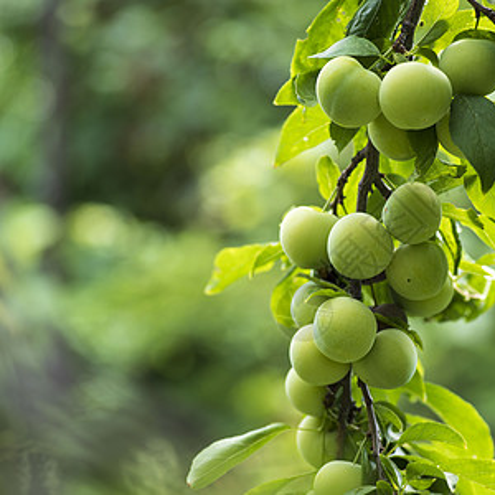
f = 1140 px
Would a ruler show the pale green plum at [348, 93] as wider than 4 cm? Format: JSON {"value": false}
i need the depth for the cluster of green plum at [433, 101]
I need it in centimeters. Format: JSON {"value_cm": 46.1}
